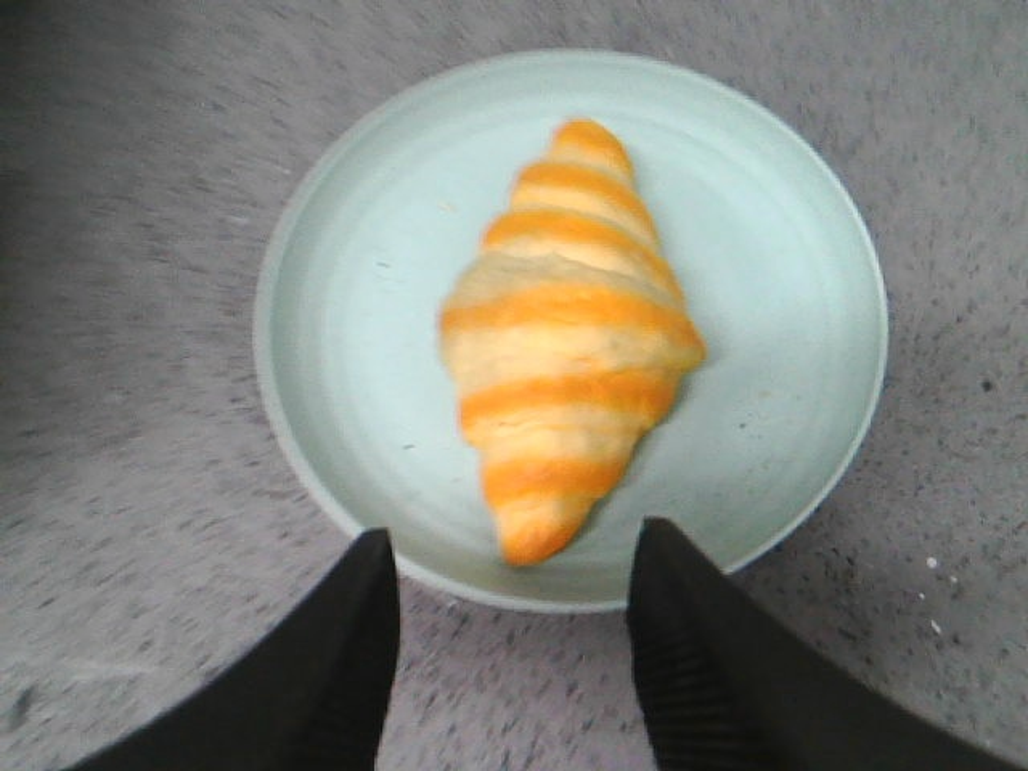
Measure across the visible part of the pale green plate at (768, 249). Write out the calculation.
True span ~ 20.6 cm
Opposite edges: (274, 427), (863, 228)
Span in pixels = sqrt((863 - 274)**2 + (427 - 228)**2) = 622 px
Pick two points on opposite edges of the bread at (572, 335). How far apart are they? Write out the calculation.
True span ~ 7.6 cm
Opposite edges: (452, 375), (682, 299)
Span in pixels = sqrt((682 - 452)**2 + (375 - 299)**2) = 242 px
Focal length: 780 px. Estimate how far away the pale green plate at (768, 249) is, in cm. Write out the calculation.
Depth = focal length * true span / span in pixels = 780 * 20.6 / 622 = 25.8 cm
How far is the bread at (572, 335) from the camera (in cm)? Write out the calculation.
Depth = focal length * true span / span in pixels = 780 * 7.6 / 242 = 24.5 cm
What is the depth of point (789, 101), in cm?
32.6
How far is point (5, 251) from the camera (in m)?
0.30
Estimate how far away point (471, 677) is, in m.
0.24
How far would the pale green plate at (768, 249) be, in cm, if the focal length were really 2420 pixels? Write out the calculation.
Depth = focal length * true span / span in pixels = 2420 * 20.6 / 622 = 80.1 cm
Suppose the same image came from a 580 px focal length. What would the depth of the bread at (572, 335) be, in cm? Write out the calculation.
Depth = focal length * true span / span in pixels = 580 * 7.6 / 242 = 18.2 cm
